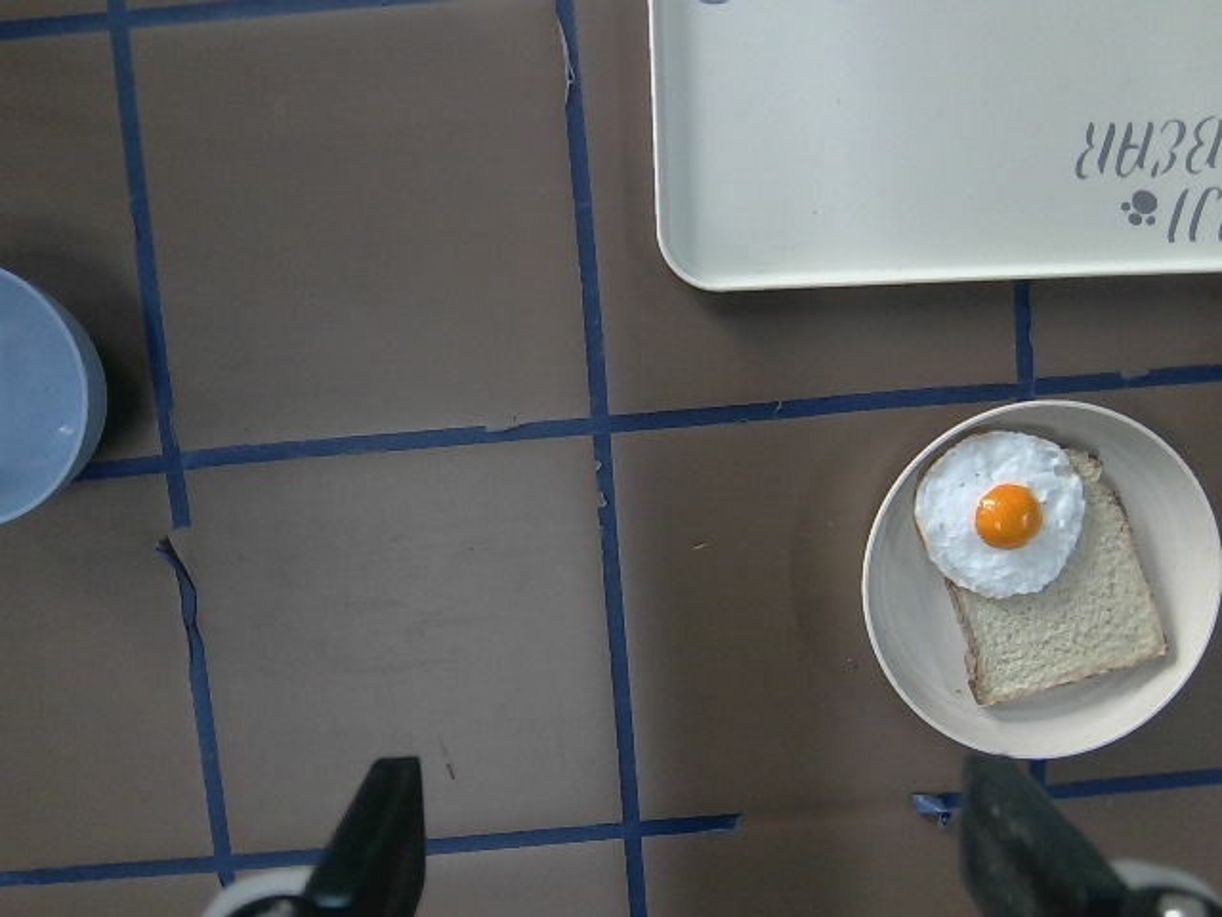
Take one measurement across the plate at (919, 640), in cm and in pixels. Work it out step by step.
Actual size ≈ 19.8 cm
Edge pixels: (1042, 402), (1042, 757)
Apparent size = 757 - 402 = 355 px
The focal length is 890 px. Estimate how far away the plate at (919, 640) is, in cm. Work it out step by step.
Distance = focal length × actual size / apparent size = 890 × 19.8 / 355 = 49.6 cm
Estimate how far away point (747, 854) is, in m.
0.521
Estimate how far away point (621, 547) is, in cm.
50.3
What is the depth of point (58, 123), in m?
0.477
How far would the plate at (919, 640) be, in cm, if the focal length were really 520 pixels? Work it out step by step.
Distance = focal length × actual size / apparent size = 520 × 19.8 / 355 = 29.0 cm
